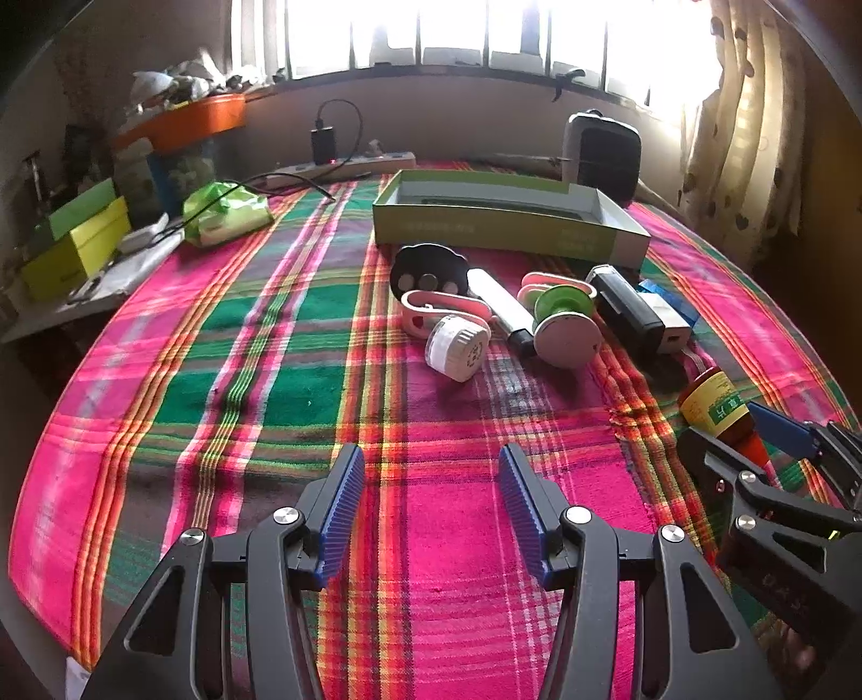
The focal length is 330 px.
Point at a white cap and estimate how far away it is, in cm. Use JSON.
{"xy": [456, 348], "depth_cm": 14.0}
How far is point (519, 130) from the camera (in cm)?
55.9
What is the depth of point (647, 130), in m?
0.521
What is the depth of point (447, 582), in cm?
9.2
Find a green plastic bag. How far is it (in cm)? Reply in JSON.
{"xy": [241, 212], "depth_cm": 28.3}
